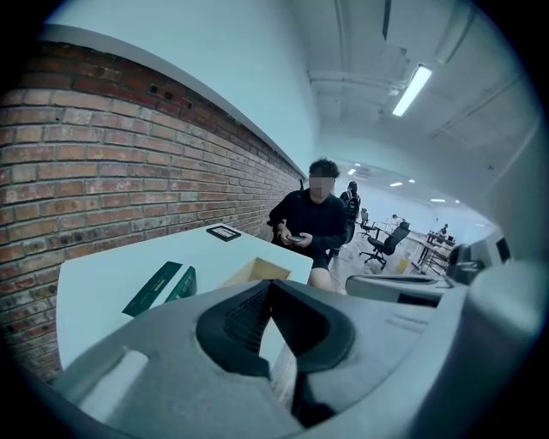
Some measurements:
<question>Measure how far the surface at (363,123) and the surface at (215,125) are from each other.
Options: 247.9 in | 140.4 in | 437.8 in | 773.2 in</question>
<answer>140.4 in</answer>
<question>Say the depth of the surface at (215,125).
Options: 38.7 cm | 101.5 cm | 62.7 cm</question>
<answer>62.7 cm</answer>
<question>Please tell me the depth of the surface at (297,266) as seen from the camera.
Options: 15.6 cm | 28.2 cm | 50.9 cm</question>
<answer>50.9 cm</answer>
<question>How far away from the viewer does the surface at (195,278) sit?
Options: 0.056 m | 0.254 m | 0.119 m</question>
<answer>0.254 m</answer>
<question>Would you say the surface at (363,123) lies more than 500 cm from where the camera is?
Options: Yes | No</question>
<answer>No</answer>
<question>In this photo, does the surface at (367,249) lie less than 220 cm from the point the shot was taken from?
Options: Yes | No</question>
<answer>No</answer>
